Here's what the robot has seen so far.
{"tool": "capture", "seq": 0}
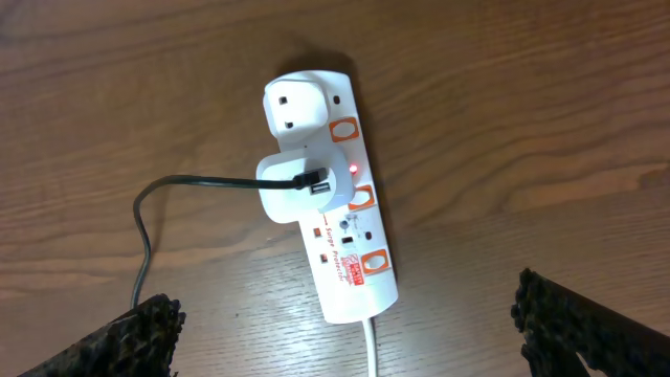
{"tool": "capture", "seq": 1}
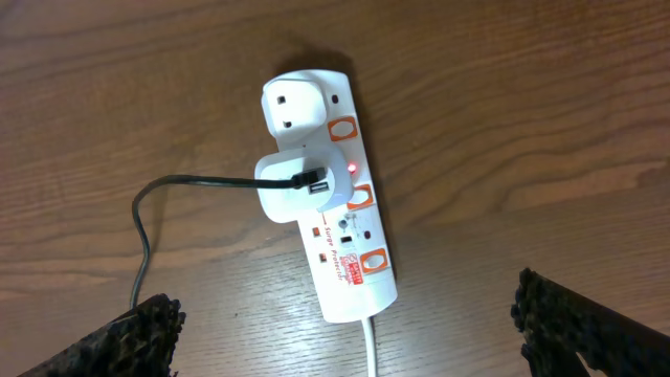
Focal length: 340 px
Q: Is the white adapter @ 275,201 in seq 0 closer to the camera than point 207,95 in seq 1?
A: yes
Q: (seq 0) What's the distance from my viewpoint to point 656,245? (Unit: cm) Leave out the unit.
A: 27.7
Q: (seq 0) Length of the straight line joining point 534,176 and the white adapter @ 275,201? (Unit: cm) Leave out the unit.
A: 21.2
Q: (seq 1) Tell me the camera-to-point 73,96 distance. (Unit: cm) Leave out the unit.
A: 30.7
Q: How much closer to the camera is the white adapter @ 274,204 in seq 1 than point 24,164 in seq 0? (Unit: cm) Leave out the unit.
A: 8.1
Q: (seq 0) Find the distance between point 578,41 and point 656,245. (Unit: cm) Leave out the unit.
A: 17.9
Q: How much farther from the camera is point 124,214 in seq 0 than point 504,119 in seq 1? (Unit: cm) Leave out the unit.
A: 4.6
